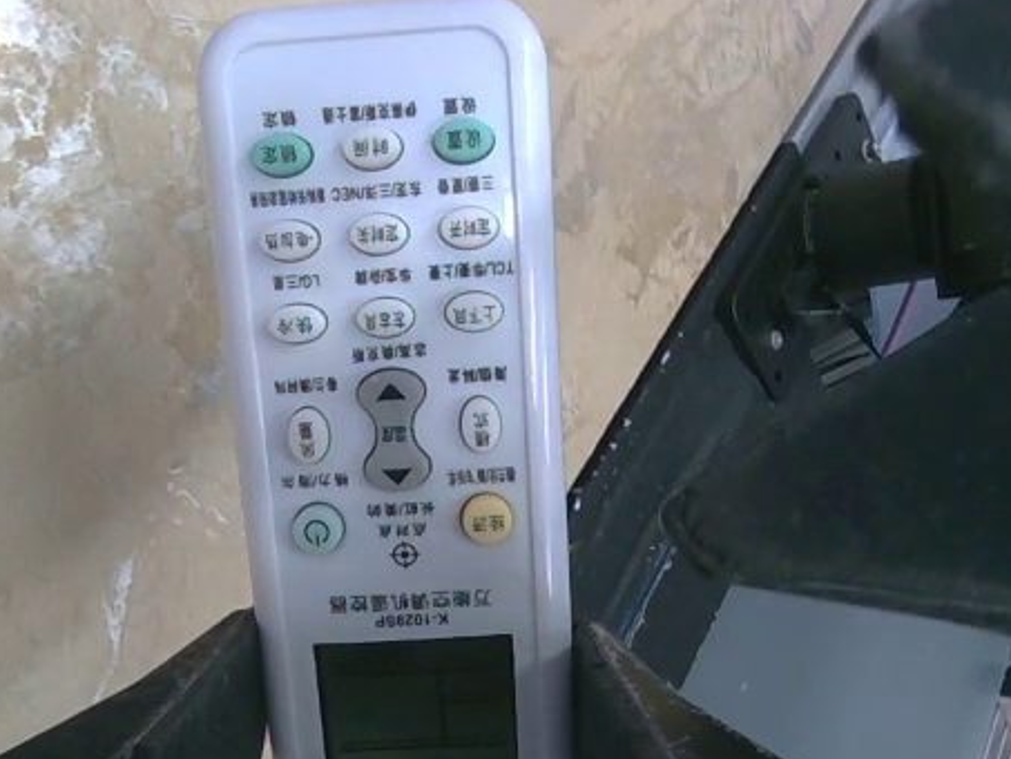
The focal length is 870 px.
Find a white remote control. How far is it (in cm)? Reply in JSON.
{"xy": [380, 130], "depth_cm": 11.7}
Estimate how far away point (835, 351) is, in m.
0.496
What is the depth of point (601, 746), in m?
0.113
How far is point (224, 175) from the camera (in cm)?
11.9
